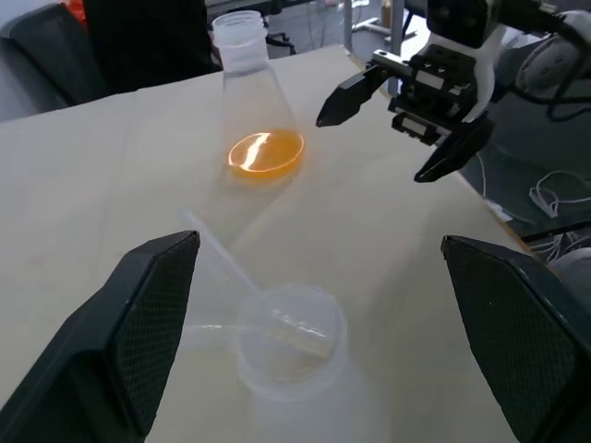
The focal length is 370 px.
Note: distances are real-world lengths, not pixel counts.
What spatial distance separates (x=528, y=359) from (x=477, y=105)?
0.803 feet

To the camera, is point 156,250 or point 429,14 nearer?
point 156,250

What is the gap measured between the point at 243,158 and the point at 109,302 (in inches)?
16.12

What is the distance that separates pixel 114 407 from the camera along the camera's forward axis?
60 mm

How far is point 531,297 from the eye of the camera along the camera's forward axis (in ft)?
0.215

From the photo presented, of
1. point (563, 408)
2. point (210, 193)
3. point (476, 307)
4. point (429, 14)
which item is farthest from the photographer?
point (210, 193)

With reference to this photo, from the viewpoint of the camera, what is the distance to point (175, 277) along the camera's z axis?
82mm

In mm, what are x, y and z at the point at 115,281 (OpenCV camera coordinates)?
(-34, 11, 68)

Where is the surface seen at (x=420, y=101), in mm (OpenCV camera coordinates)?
(97, -94, 279)

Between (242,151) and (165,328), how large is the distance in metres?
0.415

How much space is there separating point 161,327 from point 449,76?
0.837ft

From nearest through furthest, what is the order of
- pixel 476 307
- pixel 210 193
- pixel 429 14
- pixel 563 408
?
pixel 563 408
pixel 476 307
pixel 429 14
pixel 210 193

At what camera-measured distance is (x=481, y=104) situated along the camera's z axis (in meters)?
0.264

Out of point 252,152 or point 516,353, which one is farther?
point 252,152

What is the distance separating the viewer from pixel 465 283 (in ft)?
0.293

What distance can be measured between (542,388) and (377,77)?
269 mm

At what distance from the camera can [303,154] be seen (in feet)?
1.479

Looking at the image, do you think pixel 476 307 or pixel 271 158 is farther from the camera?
pixel 271 158

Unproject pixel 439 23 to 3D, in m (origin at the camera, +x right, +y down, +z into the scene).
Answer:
(0.096, -0.133, 0.240)

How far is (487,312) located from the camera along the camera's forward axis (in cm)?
7.9

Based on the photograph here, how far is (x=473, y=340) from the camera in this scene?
8.5cm

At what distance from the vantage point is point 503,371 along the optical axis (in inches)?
2.84

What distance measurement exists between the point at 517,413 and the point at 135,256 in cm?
8.2
